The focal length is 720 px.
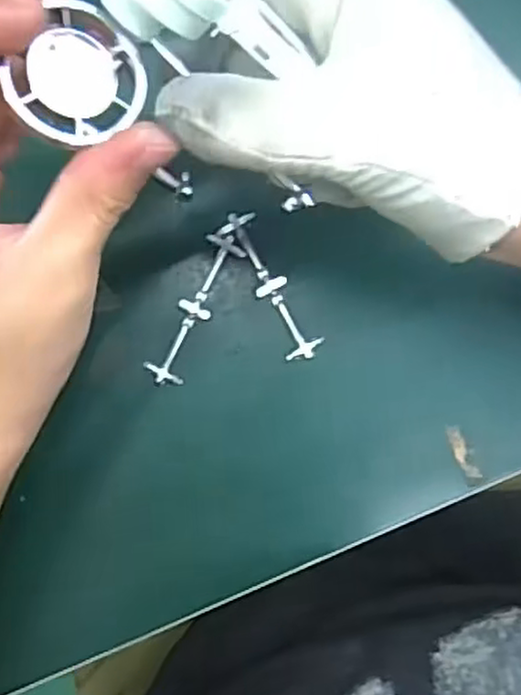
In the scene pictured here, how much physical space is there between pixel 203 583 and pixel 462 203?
216 mm

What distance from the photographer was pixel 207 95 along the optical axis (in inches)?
7.71

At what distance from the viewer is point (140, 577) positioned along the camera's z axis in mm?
335

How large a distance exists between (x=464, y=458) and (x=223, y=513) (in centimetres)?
11.7

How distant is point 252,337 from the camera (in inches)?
13.06

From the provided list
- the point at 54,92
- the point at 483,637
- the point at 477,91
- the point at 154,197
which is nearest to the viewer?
the point at 54,92

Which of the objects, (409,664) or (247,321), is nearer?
(247,321)

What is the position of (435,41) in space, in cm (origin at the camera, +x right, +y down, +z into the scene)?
(5.3, -9.2, 22.1)

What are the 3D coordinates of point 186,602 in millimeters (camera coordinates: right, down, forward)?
(-35, 121, 336)

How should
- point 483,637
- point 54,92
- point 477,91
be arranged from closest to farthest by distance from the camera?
point 54,92
point 477,91
point 483,637

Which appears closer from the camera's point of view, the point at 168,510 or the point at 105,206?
the point at 105,206

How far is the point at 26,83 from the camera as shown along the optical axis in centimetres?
19.5

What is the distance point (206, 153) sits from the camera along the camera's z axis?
200 millimetres

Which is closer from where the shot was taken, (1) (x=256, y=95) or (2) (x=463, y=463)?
(1) (x=256, y=95)

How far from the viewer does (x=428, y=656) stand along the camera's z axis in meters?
0.367

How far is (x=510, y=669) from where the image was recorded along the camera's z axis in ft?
1.147

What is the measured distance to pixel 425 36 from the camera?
0.220 m

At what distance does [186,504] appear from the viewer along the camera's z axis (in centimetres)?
34.0

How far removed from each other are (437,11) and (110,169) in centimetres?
11.0

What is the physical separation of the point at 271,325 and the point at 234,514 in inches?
3.66

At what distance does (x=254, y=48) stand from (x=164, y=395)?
168 millimetres

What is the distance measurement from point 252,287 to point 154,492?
0.107 meters

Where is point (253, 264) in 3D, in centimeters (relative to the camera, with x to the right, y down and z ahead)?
(-0.3, -3.7, 32.9)
